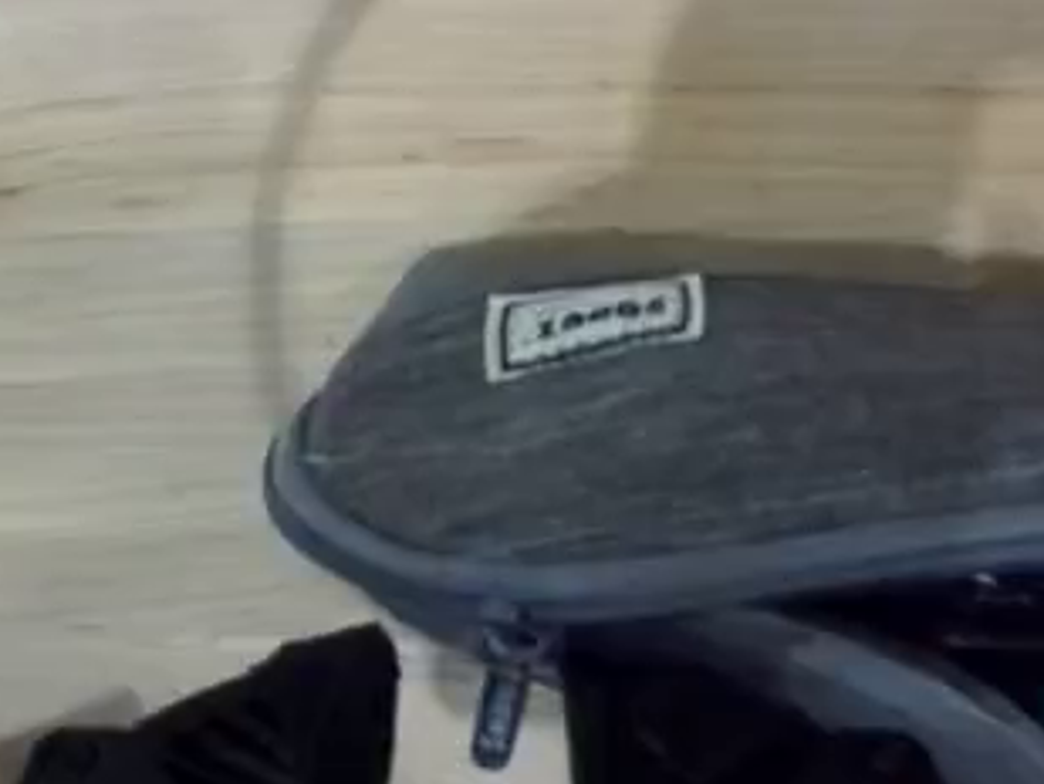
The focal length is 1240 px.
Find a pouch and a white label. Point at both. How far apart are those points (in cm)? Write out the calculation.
Pouch: pixel (640, 437), depth: about 18.9 cm
White label: pixel (549, 326), depth: about 20.9 cm
Difference in the image plane: about 2.5 cm
Depth difference = 20.9 - 18.9 = 2.0 cm
Distance = sqrt(difference in the image plane^2 + depth difference^2) = sqrt(2.5^2 + 2.0^2) = 3.2 cm
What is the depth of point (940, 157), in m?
0.230
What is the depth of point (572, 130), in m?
0.239
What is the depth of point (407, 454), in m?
0.206
